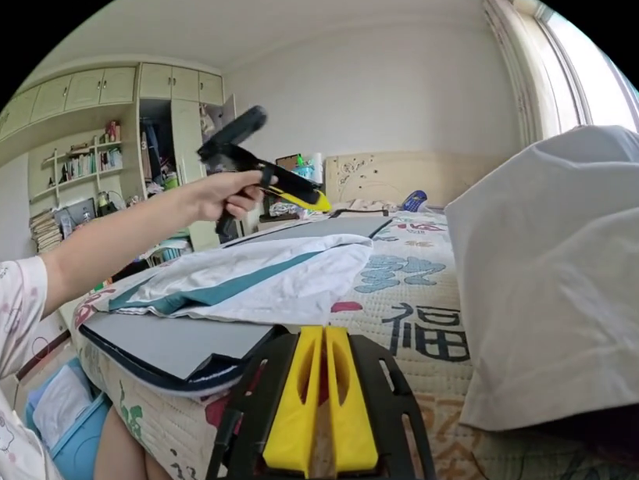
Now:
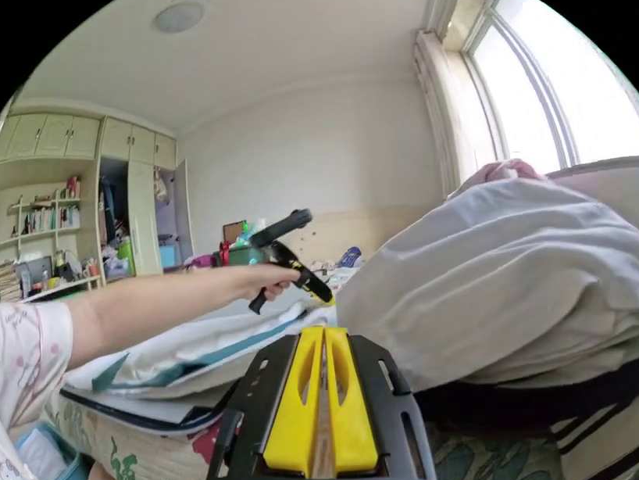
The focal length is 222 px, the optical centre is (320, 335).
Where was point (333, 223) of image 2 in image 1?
[396, 163]
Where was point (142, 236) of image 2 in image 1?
[189, 171]
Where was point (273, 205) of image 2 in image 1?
[330, 143]
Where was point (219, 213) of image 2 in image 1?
[272, 146]
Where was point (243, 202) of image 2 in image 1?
[300, 136]
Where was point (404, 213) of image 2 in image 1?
[475, 163]
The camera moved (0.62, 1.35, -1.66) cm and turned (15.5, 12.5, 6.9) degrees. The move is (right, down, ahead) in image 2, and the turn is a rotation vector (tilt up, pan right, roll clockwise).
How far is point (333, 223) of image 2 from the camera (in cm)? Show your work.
In image 1: (396, 163)
Lens distortion: too large to triangulate
Depth by eye ≈ 273.0 cm
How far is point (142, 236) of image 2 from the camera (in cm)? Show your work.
In image 1: (189, 171)
Lens distortion: too large to triangulate
Depth by eye ≈ 242.7 cm
